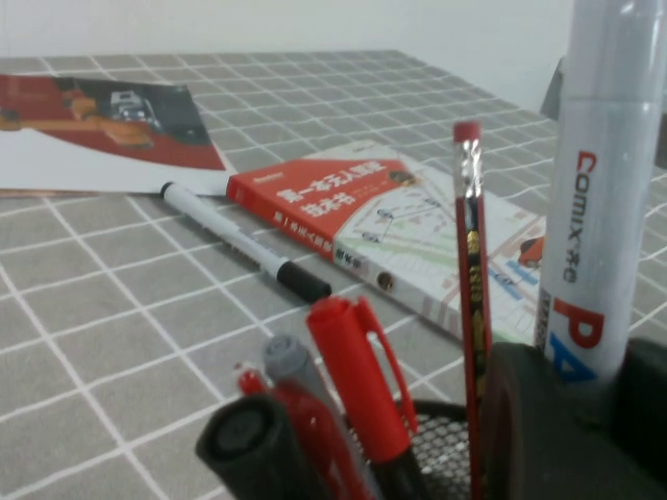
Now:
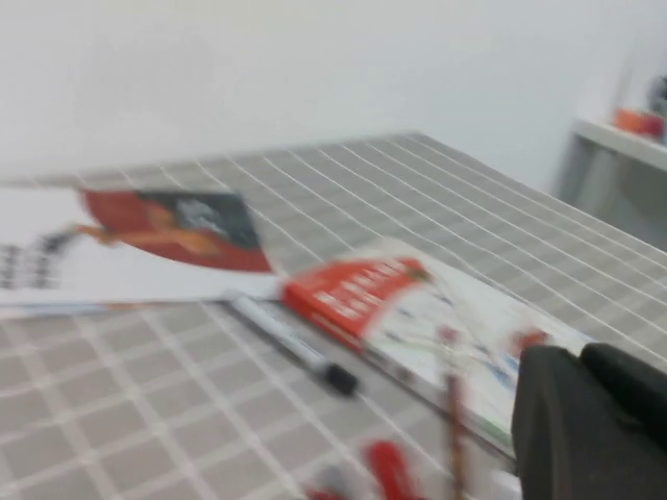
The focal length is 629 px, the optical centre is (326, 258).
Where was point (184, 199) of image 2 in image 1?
[115, 90]
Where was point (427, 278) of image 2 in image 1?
[414, 181]
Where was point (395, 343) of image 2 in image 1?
[374, 245]
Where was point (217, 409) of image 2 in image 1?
[137, 314]
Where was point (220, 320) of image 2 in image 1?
[148, 214]
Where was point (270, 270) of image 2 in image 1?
[217, 166]
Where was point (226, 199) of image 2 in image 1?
[168, 94]
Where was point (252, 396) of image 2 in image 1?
[187, 300]
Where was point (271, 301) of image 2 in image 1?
[216, 197]
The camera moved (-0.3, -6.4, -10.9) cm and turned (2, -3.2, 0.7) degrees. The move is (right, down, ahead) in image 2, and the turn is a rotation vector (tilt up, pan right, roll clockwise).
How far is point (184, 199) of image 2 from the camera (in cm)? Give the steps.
In image 1: (115, 90)
Lens distortion: small
Corrected for the turn = (115, 90) rotated by (-2, 3.2, -0.7) degrees = (153, 118)
Parallax in y = 118 - 199 = -81 px
Pixels from centre = 118 - 258 = -140 px
Depth = (focal length · move down - pixels from centre · move ahead) / parallax = (629 · (-6.4) - (-140) · (-10.9)) / (-81) = (-4025.6 - 1526) / (-81) = -5551.6 / (-81) = 68.5 cm
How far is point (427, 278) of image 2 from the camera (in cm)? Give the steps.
In image 1: (414, 181)
Lens distortion: small
Corrected for the turn = (414, 181) rotated by (-2, 3.2, -0.7) degrees = (449, 201)
Parallax in y = 201 - 278 = -77 px
Pixels from centre = 201 - 258 = -57 px
Depth = (focal length · move down - pixels from centre · move ahead) / parallax = (629 · (-6.4) - (-57) · (-10.9)) / (-77) = (-4025.6 - 621.3) / (-77) = -4646.9 / (-77) = 60.3 cm
